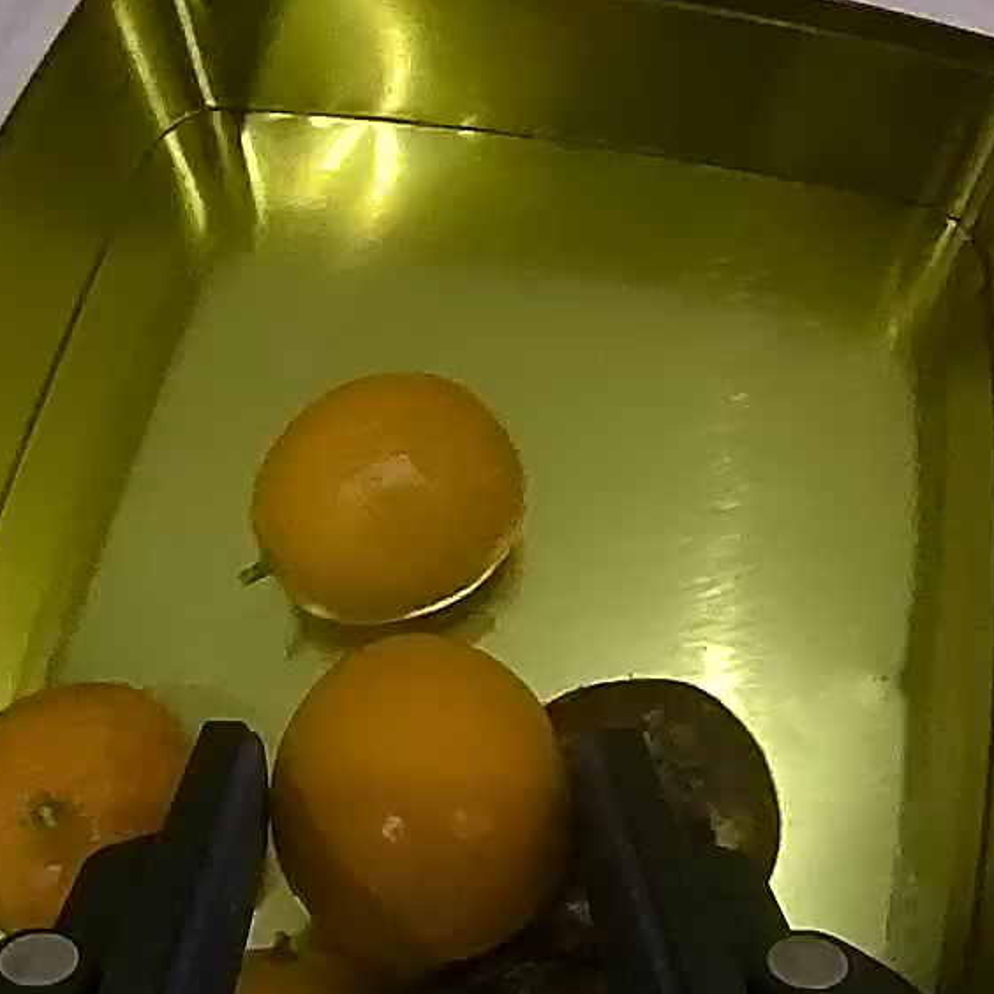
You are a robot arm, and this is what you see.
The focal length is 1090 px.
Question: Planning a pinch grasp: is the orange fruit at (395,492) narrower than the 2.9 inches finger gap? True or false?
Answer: True

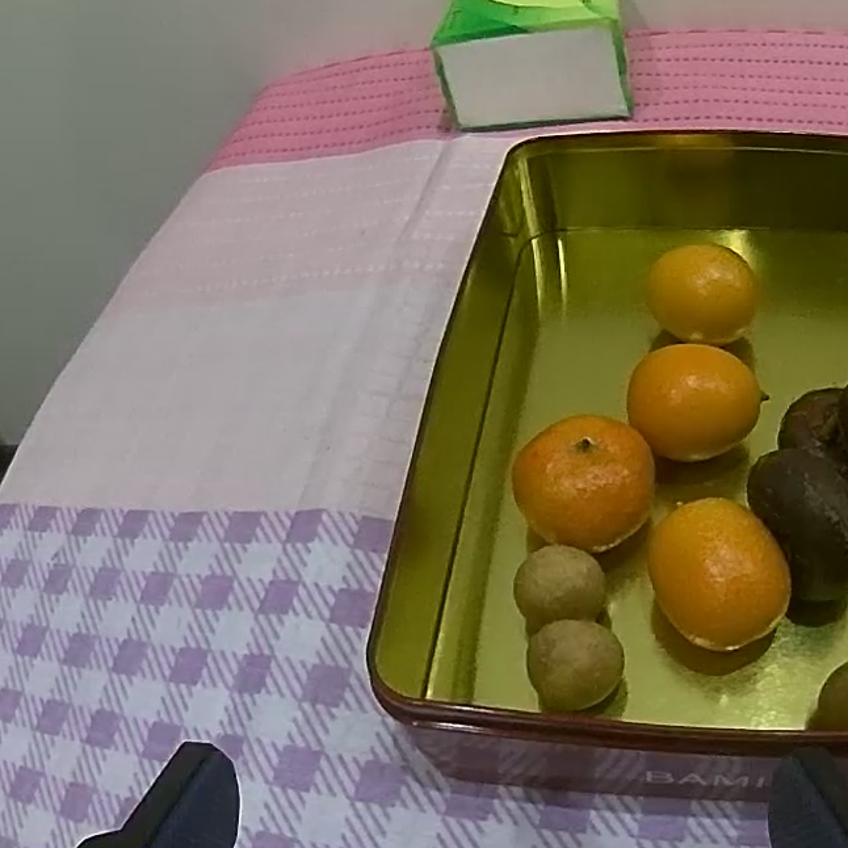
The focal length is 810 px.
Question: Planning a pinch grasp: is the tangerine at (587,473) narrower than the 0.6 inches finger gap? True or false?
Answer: False

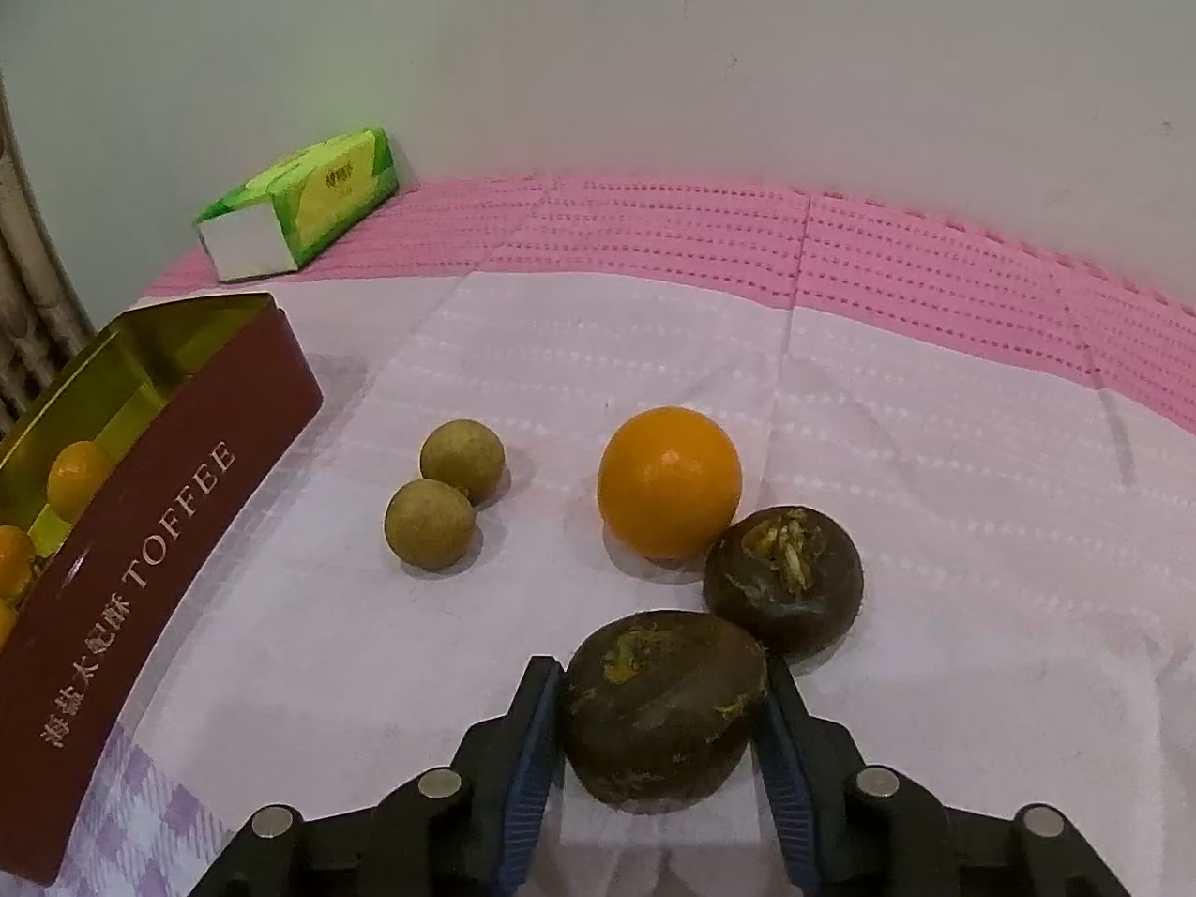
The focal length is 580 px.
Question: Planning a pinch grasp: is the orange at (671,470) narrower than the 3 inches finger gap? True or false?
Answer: True

